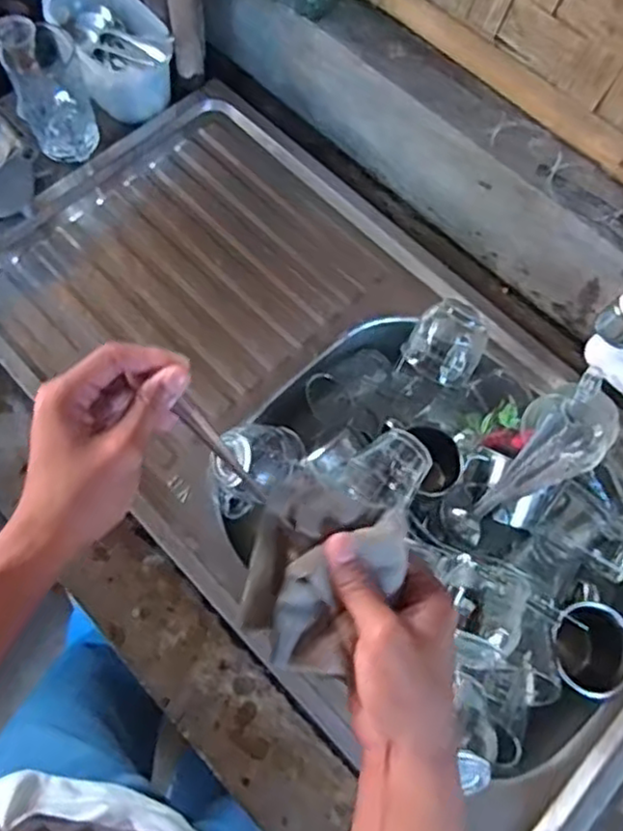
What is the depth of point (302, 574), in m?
0.389
